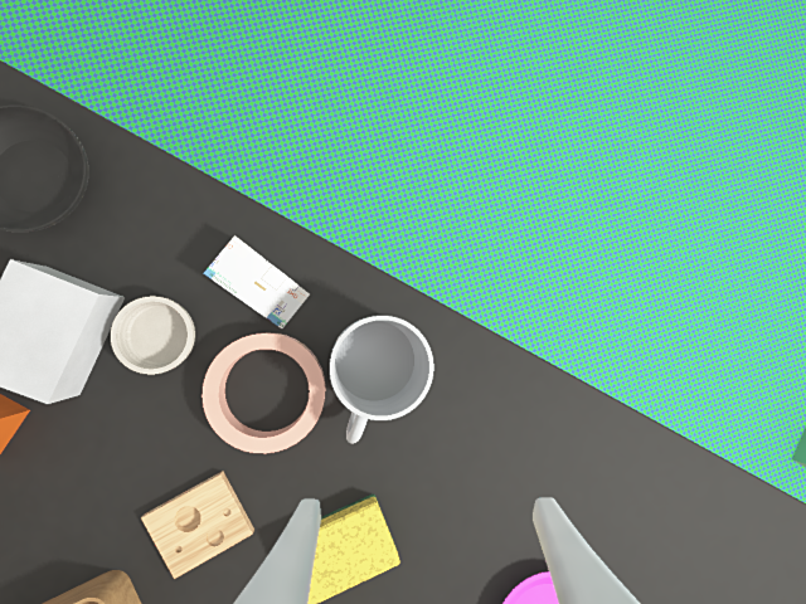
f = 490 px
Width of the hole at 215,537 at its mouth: 15 millimetres
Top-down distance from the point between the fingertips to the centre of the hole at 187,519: 192 millimetres
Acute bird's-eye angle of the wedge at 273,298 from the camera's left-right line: 38 degrees
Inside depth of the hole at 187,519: 8 millimetres
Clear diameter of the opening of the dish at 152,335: 56 millimetres
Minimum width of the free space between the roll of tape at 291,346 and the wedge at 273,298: 5 millimetres
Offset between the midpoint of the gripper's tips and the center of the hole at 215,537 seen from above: 187 millimetres
